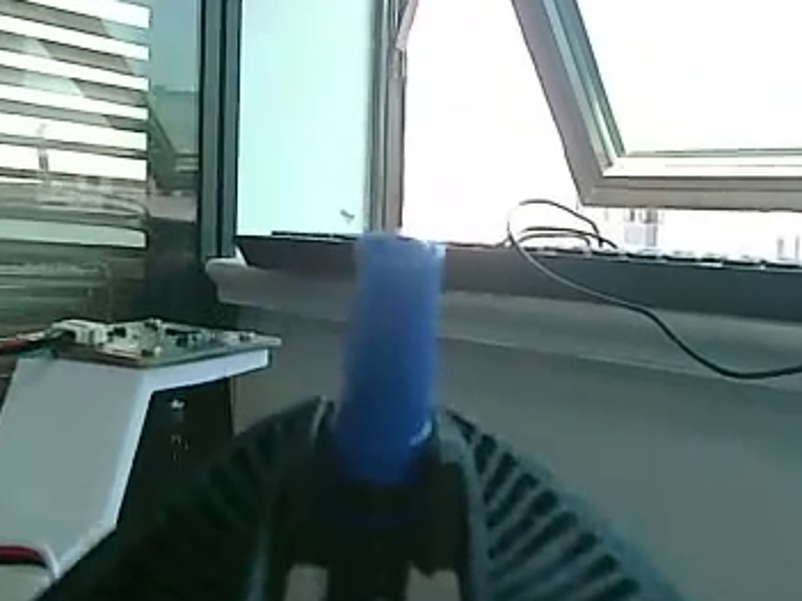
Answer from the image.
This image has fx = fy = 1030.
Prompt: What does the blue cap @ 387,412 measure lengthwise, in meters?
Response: Around 0.029 m, longest side.

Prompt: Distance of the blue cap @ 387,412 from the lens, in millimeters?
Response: Roughly 121 mm from the viewpoint.

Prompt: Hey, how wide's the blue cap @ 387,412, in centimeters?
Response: Best guess: 1.0 cm.

